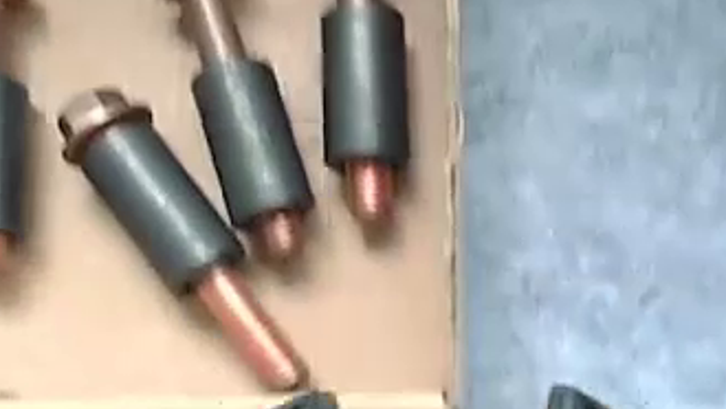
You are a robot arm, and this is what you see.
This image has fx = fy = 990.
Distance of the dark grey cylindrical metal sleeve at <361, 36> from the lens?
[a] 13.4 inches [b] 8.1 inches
b
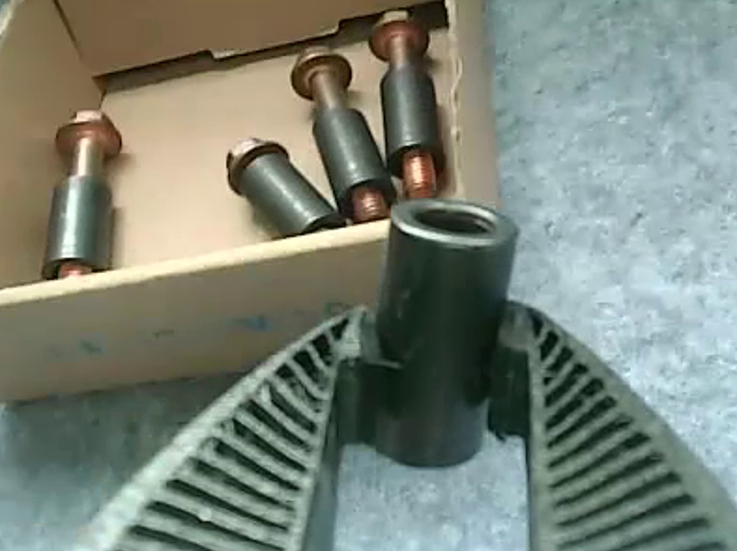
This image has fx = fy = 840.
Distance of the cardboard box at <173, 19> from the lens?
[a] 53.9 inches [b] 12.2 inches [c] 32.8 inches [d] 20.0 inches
b
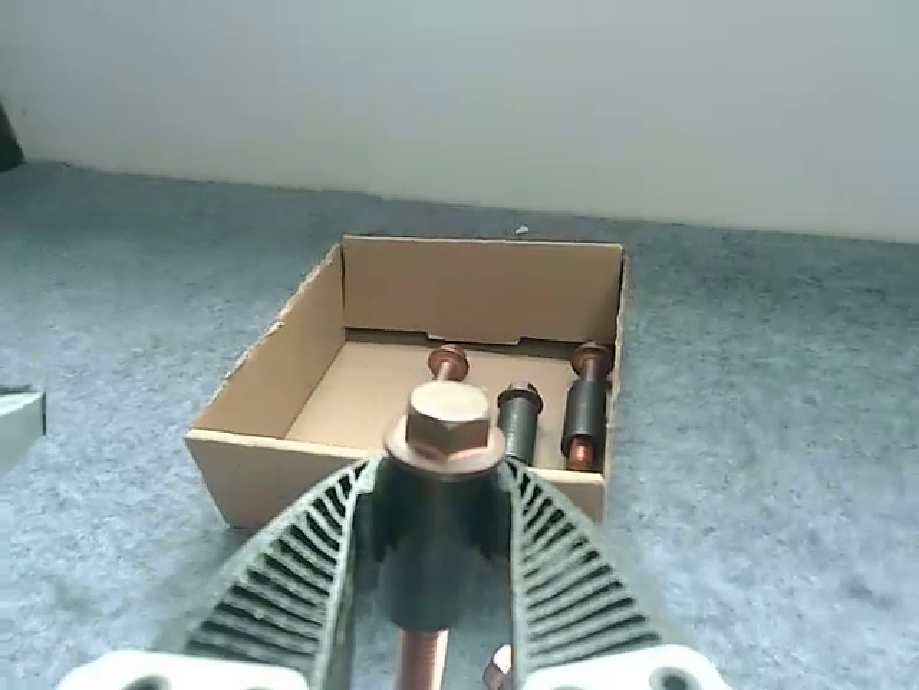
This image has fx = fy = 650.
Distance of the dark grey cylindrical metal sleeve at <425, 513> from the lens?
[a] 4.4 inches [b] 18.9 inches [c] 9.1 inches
a
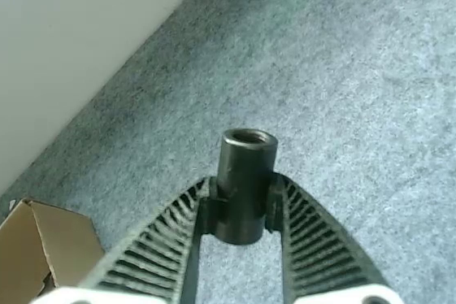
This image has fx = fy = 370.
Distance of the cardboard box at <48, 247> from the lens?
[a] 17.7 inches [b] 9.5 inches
b
